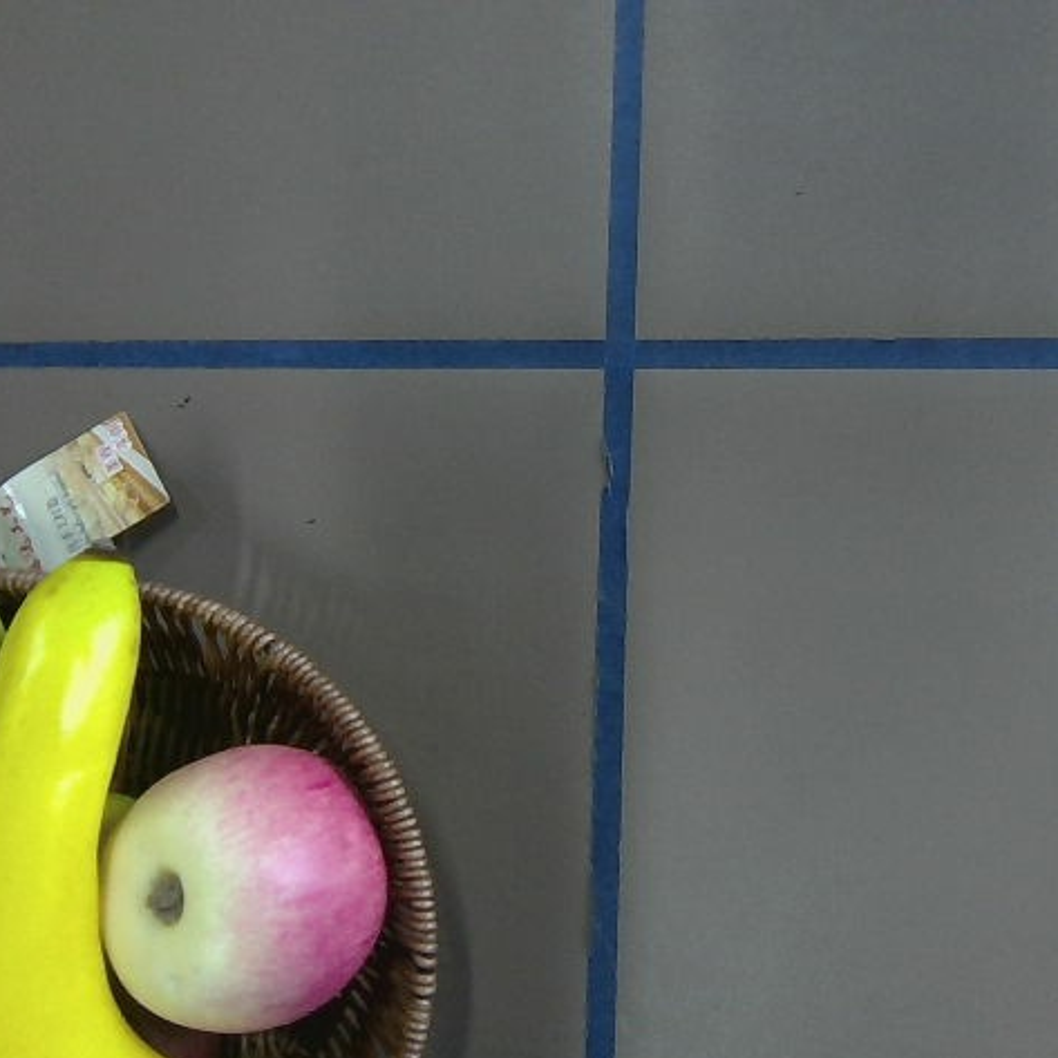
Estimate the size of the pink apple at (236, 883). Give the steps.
Actual size ≈ 7.8 cm
Endpoints: (179, 769), (301, 1013)
Size in pixels = √((301 - 179)² + (1013 - 769)²) = 273 px
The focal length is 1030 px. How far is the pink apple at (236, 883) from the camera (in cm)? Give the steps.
Distance from the camera = focal length × actual size / size in pixels = 1030 × 7.8 / 273 = 29.4 cm
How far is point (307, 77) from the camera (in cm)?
37.1
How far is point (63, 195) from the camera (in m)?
0.382
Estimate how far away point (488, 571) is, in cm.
36.1
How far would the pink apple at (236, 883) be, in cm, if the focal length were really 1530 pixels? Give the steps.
Distance from the camera = focal length × actual size / size in pixels = 1530 × 7.8 / 273 = 43.7 cm
